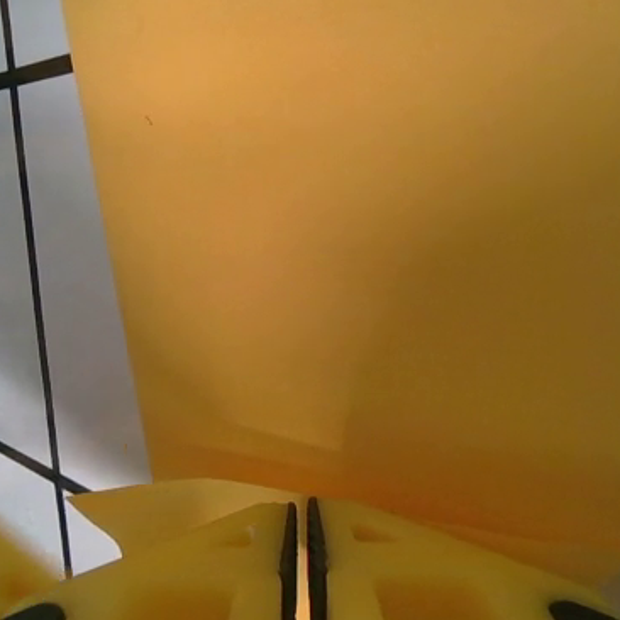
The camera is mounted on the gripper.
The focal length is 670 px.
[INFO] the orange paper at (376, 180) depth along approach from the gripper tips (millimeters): 18
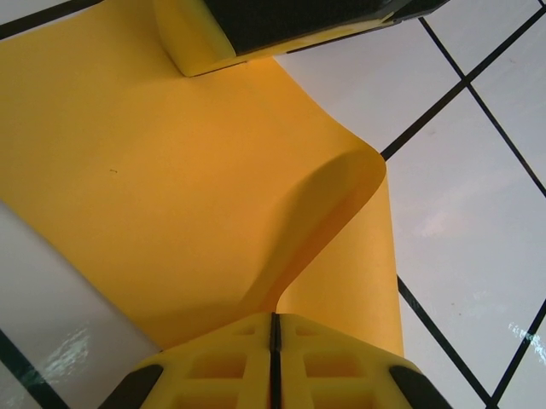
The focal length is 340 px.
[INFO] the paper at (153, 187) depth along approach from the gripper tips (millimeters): 23
